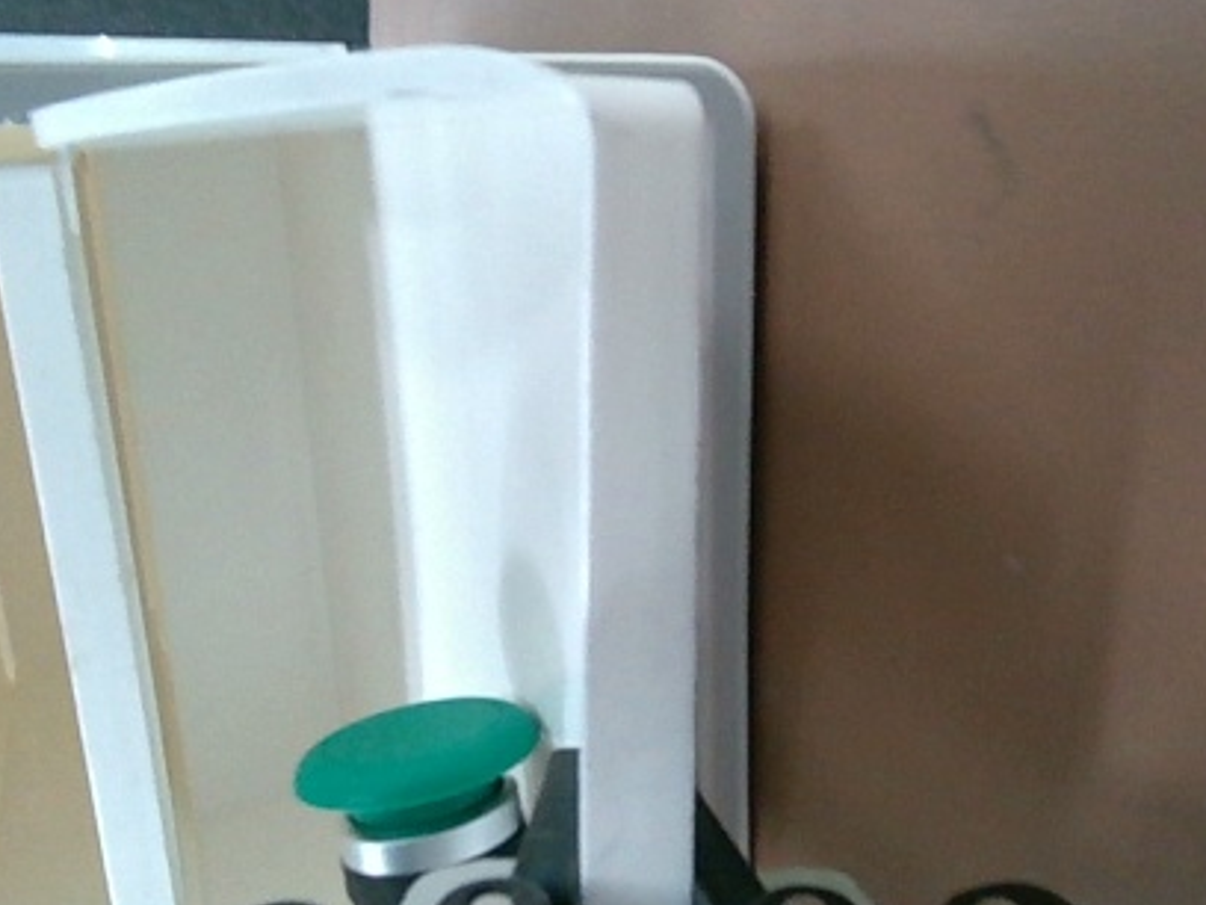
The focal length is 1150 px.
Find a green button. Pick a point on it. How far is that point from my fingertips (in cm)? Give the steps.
Where the fingertips would meet: at (632, 863), depth: about 16.4 cm
Green button: at (415, 770), depth: about 18.0 cm
Ahead = object depth - fingertip depth = 18.0 - 16.4 = 1.6 cm
Right of the fingertips: about -3.5 cm
Down from the fingertips: about -0.9 cm
Total distance = sqrt(ahead^2 + right^2 + down^2) = sqrt(1.6^2 + (-3.5)^2 + (-0.9)^2) = 4.0 cm
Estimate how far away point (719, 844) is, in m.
0.136
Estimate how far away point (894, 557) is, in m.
0.244
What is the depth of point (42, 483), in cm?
22.8
